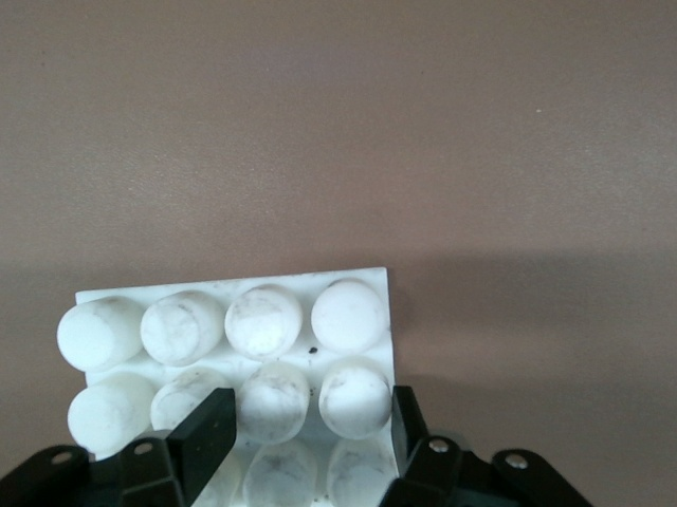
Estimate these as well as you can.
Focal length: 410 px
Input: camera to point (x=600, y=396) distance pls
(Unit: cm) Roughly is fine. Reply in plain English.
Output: It's 17 cm away.
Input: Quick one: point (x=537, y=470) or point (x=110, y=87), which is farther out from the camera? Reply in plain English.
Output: Point (x=110, y=87), by depth.
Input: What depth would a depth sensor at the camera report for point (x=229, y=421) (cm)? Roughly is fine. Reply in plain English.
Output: It's about 15 cm away.
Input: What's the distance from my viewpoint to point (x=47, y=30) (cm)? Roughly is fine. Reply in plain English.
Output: That's 17 cm.
